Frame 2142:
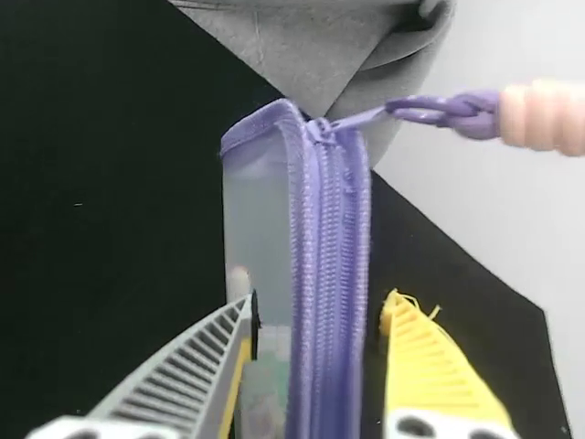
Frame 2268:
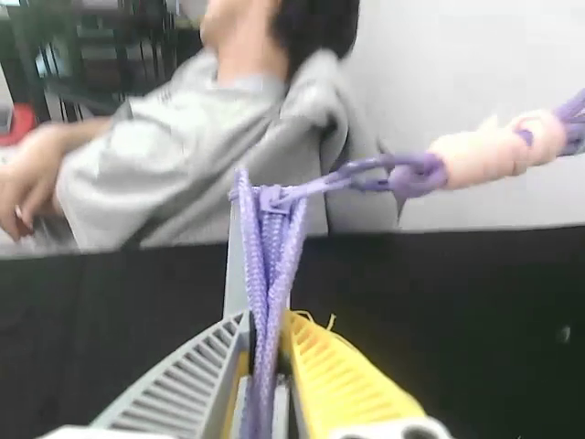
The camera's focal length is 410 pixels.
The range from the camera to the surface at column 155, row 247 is 47.2 cm.
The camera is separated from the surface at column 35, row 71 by 139.1 cm.
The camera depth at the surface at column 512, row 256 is 52.2 cm.
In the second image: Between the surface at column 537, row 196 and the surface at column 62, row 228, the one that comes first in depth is the surface at column 62, row 228.
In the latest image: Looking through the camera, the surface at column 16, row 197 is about 54.0 cm away.
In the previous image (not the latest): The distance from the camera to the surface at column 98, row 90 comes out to 27.7 cm.
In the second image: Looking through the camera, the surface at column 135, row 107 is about 54.8 cm away.
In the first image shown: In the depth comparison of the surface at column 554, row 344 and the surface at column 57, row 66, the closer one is the surface at column 57, row 66.
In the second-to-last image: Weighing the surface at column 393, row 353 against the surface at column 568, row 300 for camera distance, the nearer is the surface at column 393, row 353.
